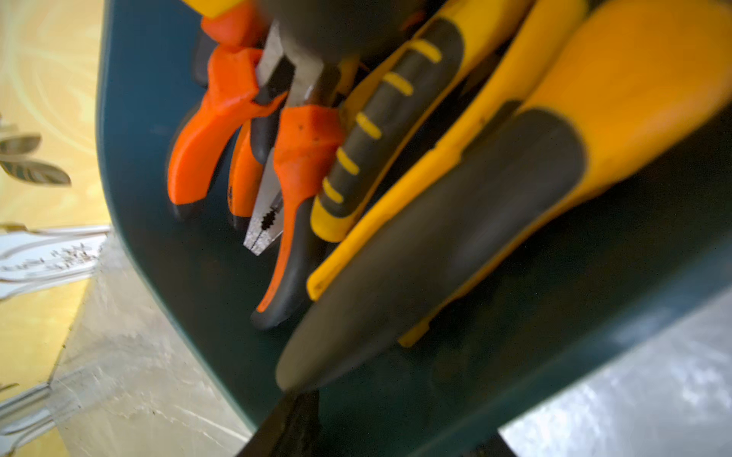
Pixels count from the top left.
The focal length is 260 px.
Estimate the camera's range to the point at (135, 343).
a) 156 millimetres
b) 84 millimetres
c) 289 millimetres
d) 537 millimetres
c
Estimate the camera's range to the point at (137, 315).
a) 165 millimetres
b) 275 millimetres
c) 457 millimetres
b
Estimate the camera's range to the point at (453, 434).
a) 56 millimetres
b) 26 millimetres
a
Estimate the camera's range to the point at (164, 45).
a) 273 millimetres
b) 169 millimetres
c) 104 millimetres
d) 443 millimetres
c
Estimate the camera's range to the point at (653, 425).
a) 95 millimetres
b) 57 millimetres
a
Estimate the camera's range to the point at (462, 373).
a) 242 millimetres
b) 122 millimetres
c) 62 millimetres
c
